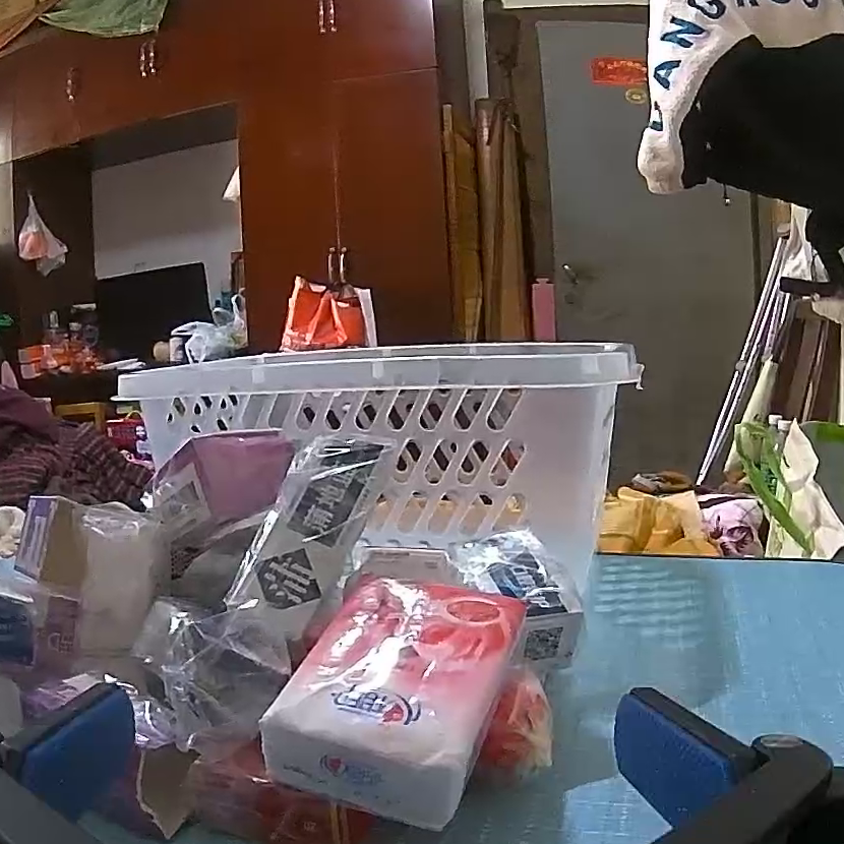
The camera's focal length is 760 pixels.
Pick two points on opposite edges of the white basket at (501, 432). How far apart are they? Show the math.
Real size ≈ 23.9 cm
Opposite edges: (157, 369), (607, 467)
Size in the image = sqrt((607 - 157)^2 + (467 - 369)^2) = 461 px
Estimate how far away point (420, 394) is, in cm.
34.5
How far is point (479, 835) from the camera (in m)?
0.215
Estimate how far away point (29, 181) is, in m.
2.998
